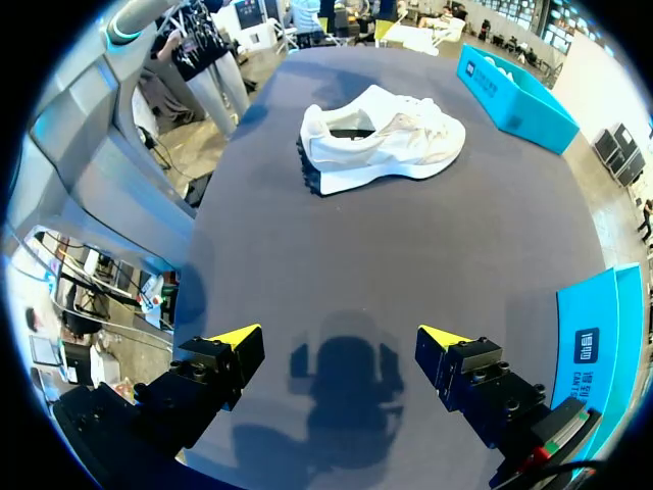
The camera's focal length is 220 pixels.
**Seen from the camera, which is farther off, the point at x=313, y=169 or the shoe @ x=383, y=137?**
the point at x=313, y=169

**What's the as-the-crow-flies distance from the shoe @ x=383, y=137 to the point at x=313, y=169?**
~136 mm

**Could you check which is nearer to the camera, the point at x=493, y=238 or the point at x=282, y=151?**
the point at x=493, y=238

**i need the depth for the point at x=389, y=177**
~318 mm

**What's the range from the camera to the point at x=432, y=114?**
~253 mm

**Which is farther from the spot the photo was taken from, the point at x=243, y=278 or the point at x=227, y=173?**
the point at x=227, y=173

